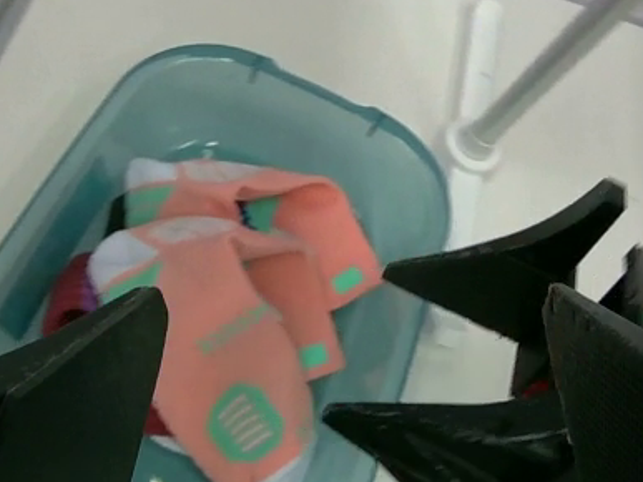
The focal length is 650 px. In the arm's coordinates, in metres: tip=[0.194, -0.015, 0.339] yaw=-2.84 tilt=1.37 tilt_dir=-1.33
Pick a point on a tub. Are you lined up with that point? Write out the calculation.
Tub: pixel (406, 198)
Going straight down, the gripper lands at: (219, 463)
Error right in the picture ≈ 0.113 m
Error up in the picture ≈ 0.181 m
Picture right, in the arm's axes = (cos(yaw), sin(yaw)) = (cos(-2.84), sin(-2.84)) = (-0.955, -0.297)
Picture up, in the arm's axes = (-sin(yaw), cos(yaw)) = (0.297, -0.955)
Move = error right × picture right + error up × picture up = 0.113 × (-0.955, -0.297) + 0.181 × (0.297, -0.955) = (-0.054, -0.206) m
Target = tip + move = (0.194, -0.015) + (-0.054, -0.206) = (0.140, -0.221) m
Length of the move = √((-0.054)² + (-0.206)²) = 0.213 m
Lined up (within 0.02 m)? 0.213 ≥ 0.02, so no
